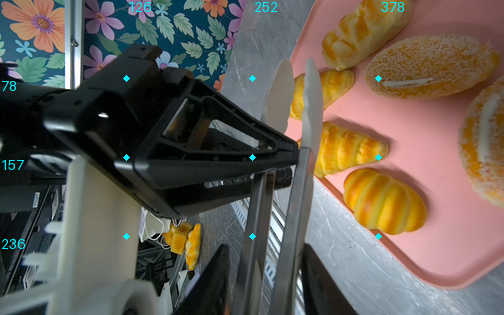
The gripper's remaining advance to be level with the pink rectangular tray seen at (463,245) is 6 centimeters.
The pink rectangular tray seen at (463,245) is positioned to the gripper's right.
